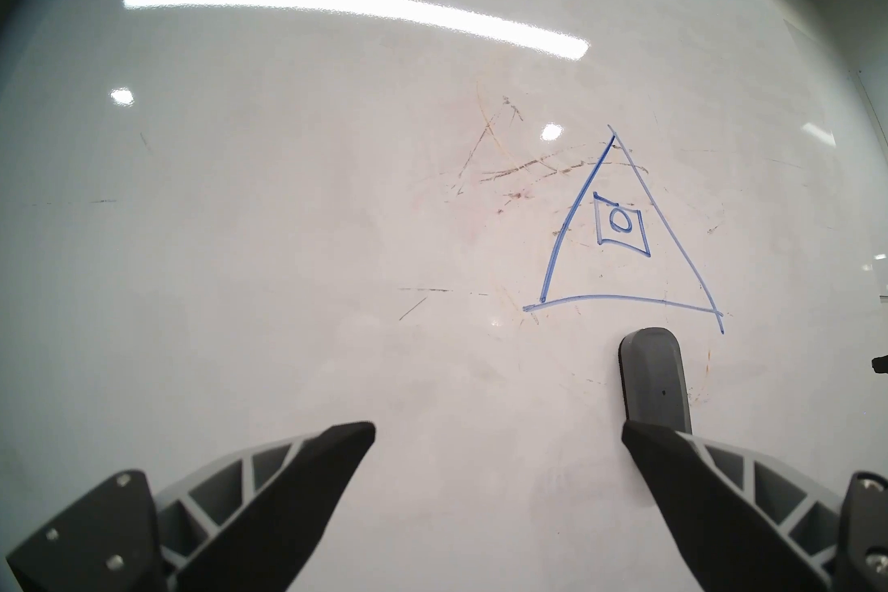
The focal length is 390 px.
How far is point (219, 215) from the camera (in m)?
0.254
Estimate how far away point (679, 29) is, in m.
0.495
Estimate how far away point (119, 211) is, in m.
0.228
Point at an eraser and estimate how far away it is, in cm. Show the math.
Location: (655, 372)
Edges: (621, 386), (684, 378)
Apparent size = √((684 - 621)² + (386 - 378)²) = 64 px
True size ≈ 5.8 cm
Depth = focal length × true size / apparent size = 390 × 5.8 / 64 = 35.3 cm
